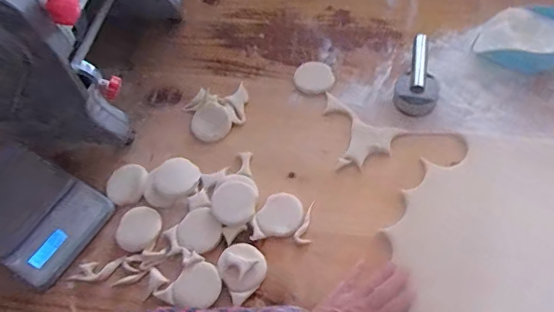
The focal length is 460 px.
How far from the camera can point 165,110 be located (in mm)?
864

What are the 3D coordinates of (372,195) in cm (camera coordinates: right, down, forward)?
(15.4, 6.4, 72.2)

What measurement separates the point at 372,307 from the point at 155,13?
673 mm

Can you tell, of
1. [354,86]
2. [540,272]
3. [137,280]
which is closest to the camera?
[540,272]

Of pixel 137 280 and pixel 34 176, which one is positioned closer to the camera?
pixel 137 280

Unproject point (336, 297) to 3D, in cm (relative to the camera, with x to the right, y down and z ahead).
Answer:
(8.3, 19.6, 63.3)

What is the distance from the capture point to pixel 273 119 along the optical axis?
82.0 centimetres

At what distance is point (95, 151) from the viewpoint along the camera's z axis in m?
0.819

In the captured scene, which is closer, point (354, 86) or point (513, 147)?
point (513, 147)

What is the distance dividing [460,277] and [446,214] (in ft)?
0.312

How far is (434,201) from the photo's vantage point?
2.292 ft

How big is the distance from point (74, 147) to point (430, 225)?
1.939 feet

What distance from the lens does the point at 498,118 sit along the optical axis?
75.4cm

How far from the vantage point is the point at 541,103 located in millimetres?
761

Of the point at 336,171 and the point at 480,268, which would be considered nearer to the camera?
the point at 480,268

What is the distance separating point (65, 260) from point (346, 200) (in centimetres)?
44.3

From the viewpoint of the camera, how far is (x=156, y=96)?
0.874 metres

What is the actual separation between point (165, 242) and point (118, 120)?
0.216m

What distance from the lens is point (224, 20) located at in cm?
95.1

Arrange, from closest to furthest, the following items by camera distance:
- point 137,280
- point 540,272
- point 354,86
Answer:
point 540,272, point 137,280, point 354,86

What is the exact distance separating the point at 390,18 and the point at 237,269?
569 mm

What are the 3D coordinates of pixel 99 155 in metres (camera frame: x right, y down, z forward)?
(-0.301, -0.001, 0.828)

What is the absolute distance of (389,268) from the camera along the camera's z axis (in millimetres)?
644
